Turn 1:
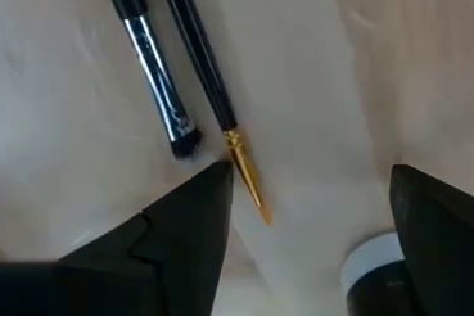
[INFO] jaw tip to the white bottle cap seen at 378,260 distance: 3.4 centimetres
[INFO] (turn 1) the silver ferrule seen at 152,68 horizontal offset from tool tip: left by 3.7 centimetres
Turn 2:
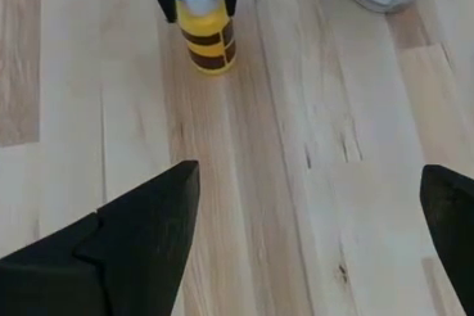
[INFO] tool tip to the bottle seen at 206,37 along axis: 15.0 centimetres
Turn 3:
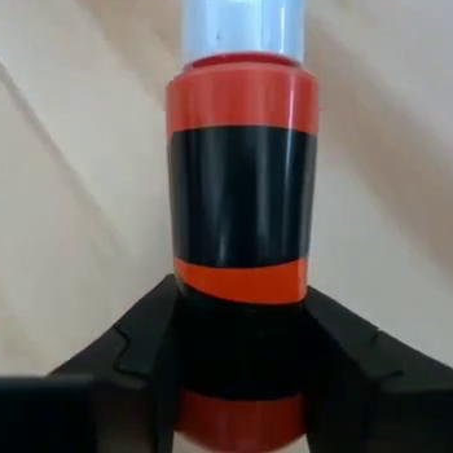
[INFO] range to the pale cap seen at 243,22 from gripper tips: 6.4 centimetres
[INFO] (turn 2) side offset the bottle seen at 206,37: left by 5.1 centimetres
